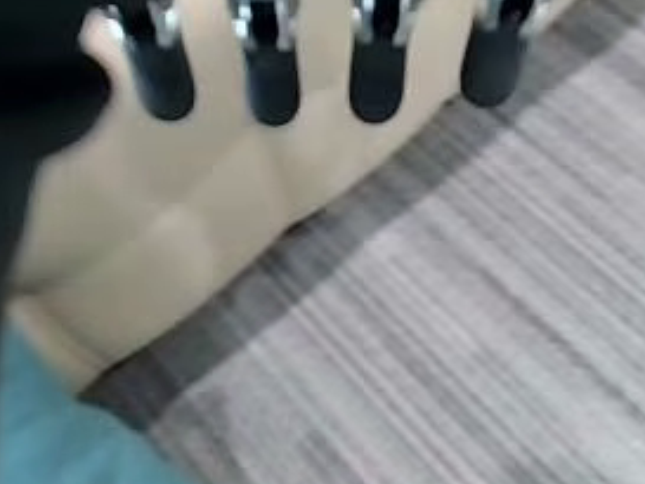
The depth of the spot at x=90, y=468 is 35.7 centimetres.
The range from the camera to the spot at x=598, y=440 is 53.0 centimetres.
The estimated depth of the spot at x=303, y=452 from the camera is 54.7 centimetres.
In this image, the depth of the spot at x=615, y=338 is roughly 56.2 centimetres.
The estimated depth of the spot at x=131, y=371 from the camera is 59.0 centimetres.
Going straight from the spot at x=598, y=440 to the spot at x=223, y=107 covers 35.1 centimetres.
